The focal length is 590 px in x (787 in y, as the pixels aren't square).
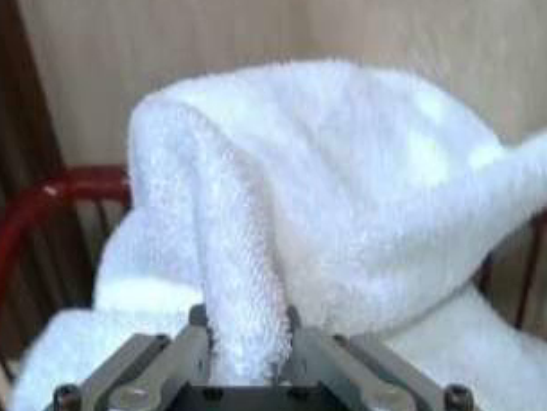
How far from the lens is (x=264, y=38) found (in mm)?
296

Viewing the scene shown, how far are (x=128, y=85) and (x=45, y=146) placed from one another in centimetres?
6.6

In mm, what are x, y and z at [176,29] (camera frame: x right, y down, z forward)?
(-51, -70, 297)

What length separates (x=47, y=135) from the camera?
13.45 inches

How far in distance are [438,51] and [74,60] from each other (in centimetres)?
19.6

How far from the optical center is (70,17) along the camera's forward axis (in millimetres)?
297

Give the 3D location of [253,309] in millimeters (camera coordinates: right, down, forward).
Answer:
(-6, 23, 178)

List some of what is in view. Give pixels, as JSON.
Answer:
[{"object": "white towel", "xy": [350, 210]}]

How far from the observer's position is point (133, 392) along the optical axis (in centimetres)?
13.3

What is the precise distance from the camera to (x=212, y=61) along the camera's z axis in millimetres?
307

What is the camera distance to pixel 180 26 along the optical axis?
29.6cm

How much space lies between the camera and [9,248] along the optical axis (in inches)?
11.86

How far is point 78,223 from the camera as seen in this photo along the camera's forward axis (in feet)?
1.18
